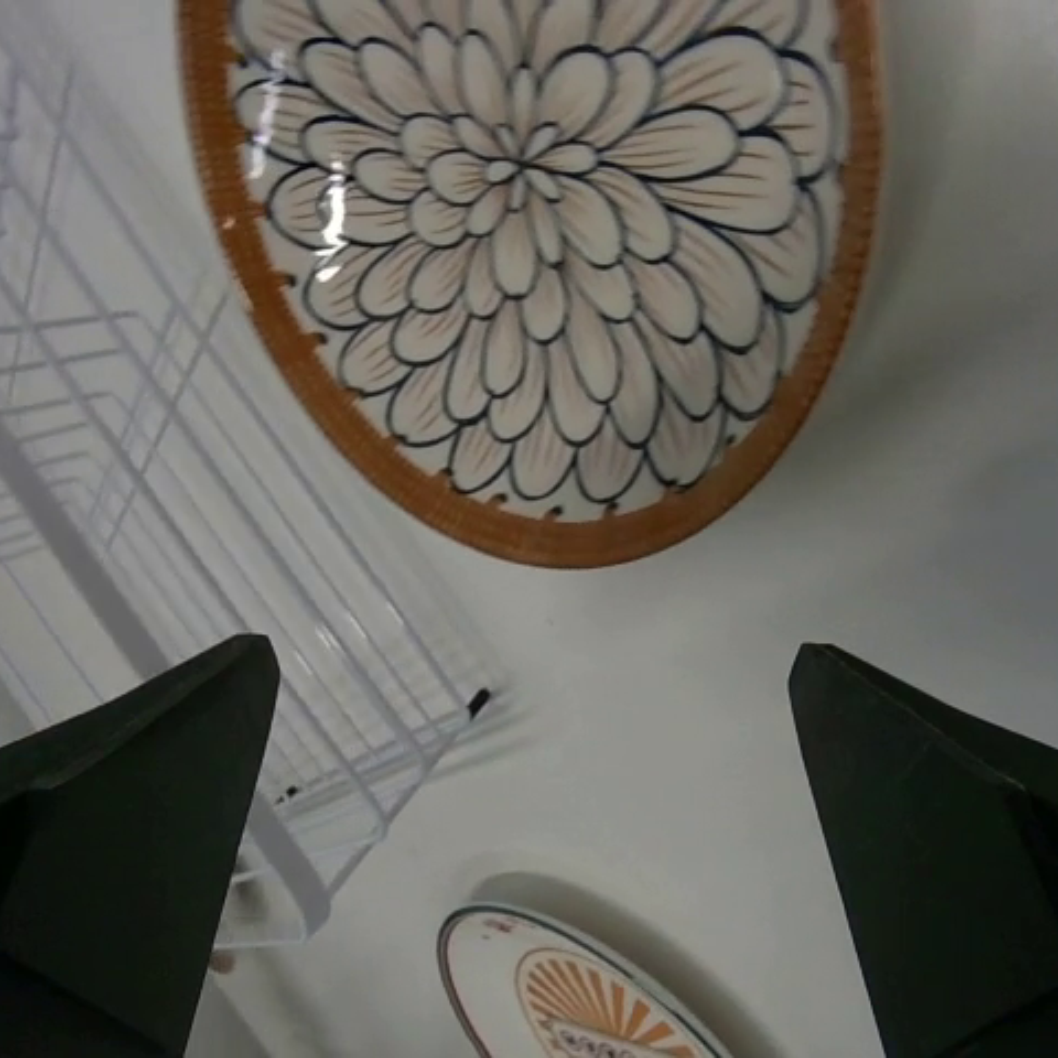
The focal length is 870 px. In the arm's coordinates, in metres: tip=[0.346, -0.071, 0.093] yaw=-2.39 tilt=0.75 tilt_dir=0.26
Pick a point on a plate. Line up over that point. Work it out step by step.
Plate: at (549, 241)
Where the gripper would land: (726, 513)
Error right in the image: about -0.071 m
Error up in the image: about 0.047 m
Image right, in the arm's axes = (cos(yaw), sin(yaw)) = (cos(-2.39), sin(-2.39)) = (-0.731, -0.683)
Image up, in the arm's axes = (-sin(yaw), cos(yaw)) = (0.683, -0.731)
Move = error right * image right + error up * image up = -0.071 * (-0.731, -0.683) + 0.047 * (0.683, -0.731) = (0.084, 0.014) m
Target = tip + move = (0.346, -0.071) + (0.084, 0.014) = (0.430, -0.057) m
Distance to move = sqrt(0.084^2 + 0.014^2) = 0.085 m
Lined up before the move (within 0.02 m)? 0.085 >= 0.02, so no
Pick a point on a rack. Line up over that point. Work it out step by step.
Rack: at (82, 441)
Where the gripper would land: (726, 513)
Error right in the image: about -0.408 m
Error up in the image: about -0.102 m, after correcting for the viewing angle (in raw pixels, the point is above the landing spot)
Image right, in the arm's axes = (cos(yaw), sin(yaw)) = (cos(-2.39), sin(-2.39)) = (-0.731, -0.683)
Image up, in the arm's axes = (-sin(yaw), cos(yaw)) = (0.683, -0.731)
Move = error right * image right + error up * image up = -0.408 * (-0.731, -0.683) + (-0.102) * (0.683, -0.731) = (0.229, 0.353) m
Target = tip + move = (0.346, -0.071) + (0.229, 0.353) = (0.575, 0.282) m
Distance to move = sqrt(0.229^2 + 0.353^2) = 0.421 m
Lined up before the move (within 0.02 m)? 0.421 >= 0.02, so no
